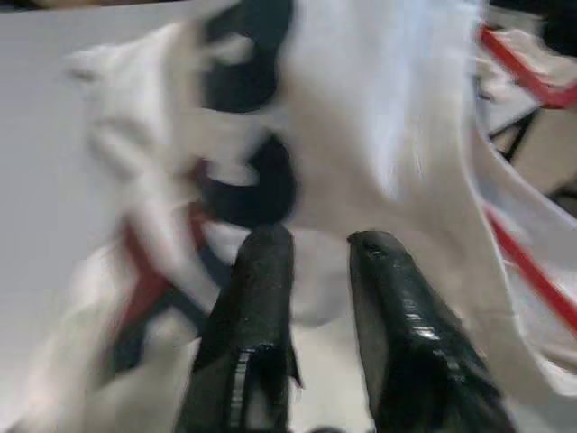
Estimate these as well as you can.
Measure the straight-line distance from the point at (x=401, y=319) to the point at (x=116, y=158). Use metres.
roughly 0.250 metres
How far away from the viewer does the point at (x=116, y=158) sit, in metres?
roughly 0.259 metres
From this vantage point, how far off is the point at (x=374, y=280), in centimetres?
roughly 7.2 centimetres
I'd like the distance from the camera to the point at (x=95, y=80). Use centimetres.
roughly 34.6 centimetres
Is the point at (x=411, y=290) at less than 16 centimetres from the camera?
yes
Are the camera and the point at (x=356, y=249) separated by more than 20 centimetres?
no
